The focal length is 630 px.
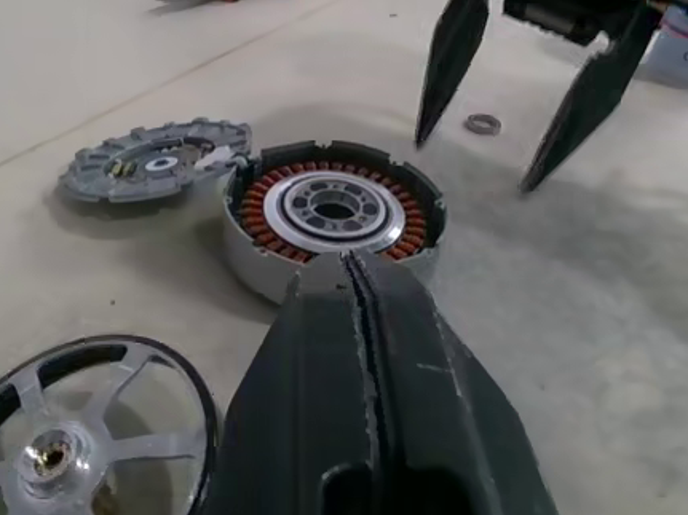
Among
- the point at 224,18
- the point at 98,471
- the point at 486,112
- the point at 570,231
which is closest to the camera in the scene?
the point at 98,471

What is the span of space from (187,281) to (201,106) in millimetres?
143

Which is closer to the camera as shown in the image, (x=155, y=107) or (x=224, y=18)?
(x=155, y=107)

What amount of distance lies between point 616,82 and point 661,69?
0.303 meters

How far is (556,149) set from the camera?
0.215 m

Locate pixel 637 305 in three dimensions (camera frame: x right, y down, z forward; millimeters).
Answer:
(116, 19, 259)

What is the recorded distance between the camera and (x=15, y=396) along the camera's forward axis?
167mm

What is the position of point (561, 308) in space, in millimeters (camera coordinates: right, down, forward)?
(83, 20, 251)

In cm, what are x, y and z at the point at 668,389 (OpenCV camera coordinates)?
(11.1, 4.6, 22.8)

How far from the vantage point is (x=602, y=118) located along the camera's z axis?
0.210 meters

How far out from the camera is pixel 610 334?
0.244 meters

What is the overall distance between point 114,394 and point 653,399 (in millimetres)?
177

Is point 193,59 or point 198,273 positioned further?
point 193,59

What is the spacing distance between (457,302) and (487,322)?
0.045ft

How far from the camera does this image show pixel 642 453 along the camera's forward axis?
0.206 meters

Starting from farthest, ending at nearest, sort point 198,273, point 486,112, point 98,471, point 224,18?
point 224,18
point 486,112
point 198,273
point 98,471

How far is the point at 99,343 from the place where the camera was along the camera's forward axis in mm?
174

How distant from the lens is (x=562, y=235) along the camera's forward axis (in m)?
0.289

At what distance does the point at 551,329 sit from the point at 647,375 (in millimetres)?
35

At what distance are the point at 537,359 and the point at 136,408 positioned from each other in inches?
5.39

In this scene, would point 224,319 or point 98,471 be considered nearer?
point 98,471

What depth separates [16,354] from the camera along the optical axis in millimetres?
200

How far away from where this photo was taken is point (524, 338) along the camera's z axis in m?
0.234
